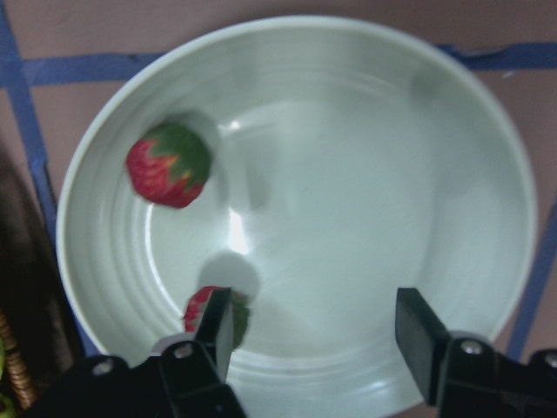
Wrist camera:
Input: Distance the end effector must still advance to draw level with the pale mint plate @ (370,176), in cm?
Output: Estimated 2.4 centimetres.
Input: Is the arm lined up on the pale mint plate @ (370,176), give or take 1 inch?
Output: no
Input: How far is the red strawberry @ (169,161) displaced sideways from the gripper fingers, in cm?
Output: I'd say 5.3 centimetres to the left.
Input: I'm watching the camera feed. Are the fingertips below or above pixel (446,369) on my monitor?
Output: In the picture, the fingertips are above pixel (446,369).
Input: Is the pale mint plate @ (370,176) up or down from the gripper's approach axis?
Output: Move up.
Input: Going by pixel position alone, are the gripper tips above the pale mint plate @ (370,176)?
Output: No.
